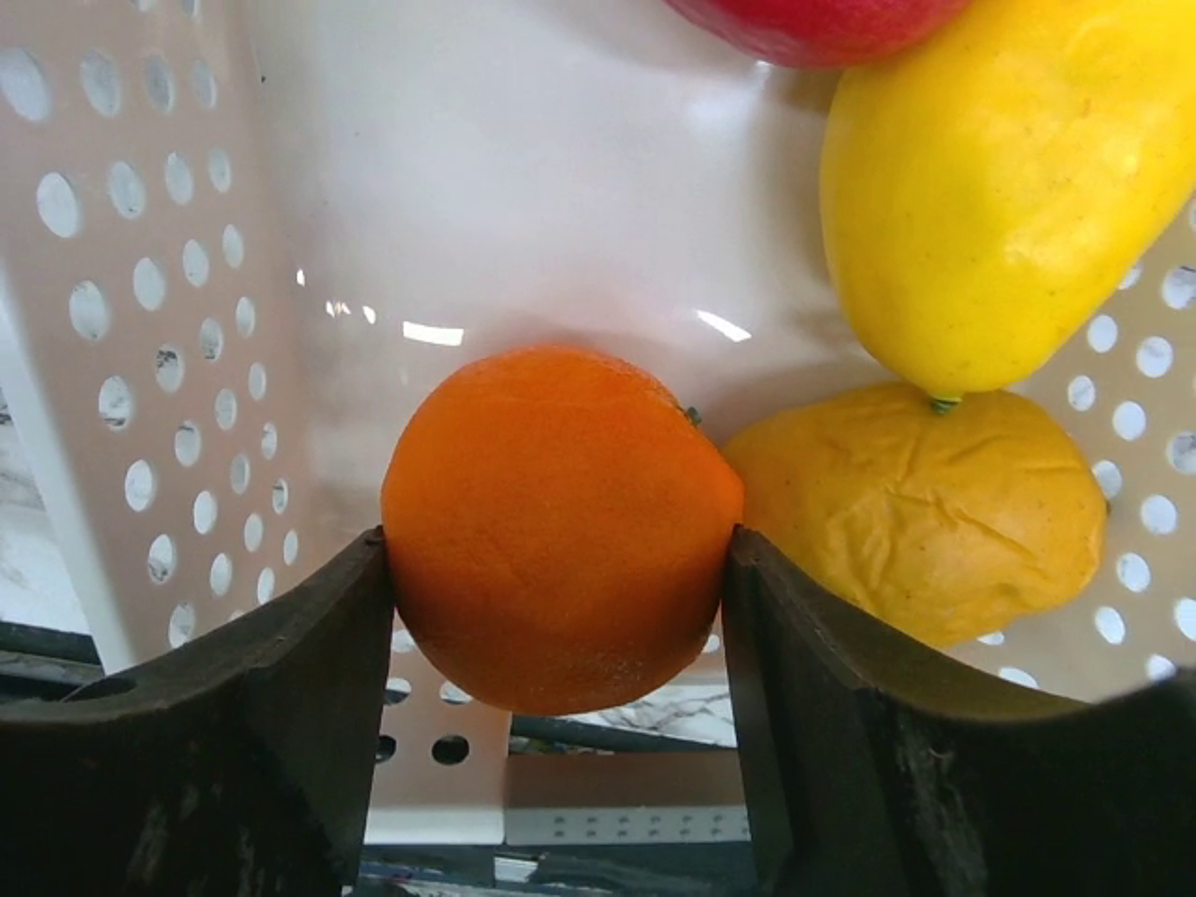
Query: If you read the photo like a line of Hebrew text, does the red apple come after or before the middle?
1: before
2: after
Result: 1
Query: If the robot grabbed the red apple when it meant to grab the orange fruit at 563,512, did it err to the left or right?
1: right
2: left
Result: 1
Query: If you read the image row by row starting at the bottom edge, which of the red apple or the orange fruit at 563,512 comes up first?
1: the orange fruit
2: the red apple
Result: 1
